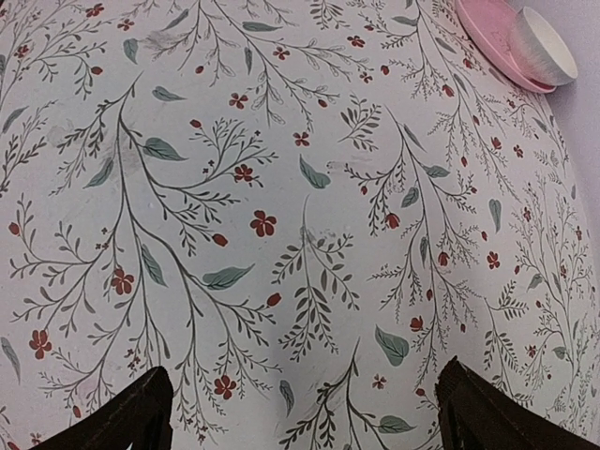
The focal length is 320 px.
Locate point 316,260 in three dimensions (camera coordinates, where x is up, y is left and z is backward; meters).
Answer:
(-0.024, -0.010, -0.204)

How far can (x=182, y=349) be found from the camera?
0.556 ft

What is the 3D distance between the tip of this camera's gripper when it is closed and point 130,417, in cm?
5.4

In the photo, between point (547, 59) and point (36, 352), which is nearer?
point (36, 352)

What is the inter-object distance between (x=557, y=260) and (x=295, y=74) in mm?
332

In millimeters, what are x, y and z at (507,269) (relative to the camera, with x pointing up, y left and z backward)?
(-43, -188, -248)

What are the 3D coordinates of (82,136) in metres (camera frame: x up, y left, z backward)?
(0.060, 0.152, -0.181)

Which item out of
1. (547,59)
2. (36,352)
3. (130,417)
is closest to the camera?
(130,417)

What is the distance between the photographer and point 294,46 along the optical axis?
24.4 cm

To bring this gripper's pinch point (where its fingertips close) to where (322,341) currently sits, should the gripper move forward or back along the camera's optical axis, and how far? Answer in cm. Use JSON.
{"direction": "forward", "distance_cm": 9.9}

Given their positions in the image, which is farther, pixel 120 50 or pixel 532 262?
pixel 532 262

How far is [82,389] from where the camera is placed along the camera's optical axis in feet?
0.477

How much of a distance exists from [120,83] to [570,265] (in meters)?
0.484

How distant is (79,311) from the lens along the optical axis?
157 mm

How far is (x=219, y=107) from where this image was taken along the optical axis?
212 millimetres

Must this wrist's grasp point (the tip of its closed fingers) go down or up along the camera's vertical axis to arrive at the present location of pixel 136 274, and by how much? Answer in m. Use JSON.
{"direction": "up", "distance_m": 0.022}

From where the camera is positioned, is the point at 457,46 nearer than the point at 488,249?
No

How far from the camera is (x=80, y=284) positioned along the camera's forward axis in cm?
16.1

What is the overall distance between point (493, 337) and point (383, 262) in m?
0.128

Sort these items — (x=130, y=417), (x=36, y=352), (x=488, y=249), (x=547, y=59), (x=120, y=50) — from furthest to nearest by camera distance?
(x=547, y=59), (x=488, y=249), (x=120, y=50), (x=36, y=352), (x=130, y=417)

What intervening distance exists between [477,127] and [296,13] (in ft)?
0.688

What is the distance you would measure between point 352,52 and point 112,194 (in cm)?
23.0

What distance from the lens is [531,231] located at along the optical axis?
10.61 inches

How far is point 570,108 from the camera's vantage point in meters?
0.330

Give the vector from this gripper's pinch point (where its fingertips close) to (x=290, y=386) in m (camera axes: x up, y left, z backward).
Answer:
(-0.049, 0.008, -0.087)

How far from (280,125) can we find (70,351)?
20.8 centimetres

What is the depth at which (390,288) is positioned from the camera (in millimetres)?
213
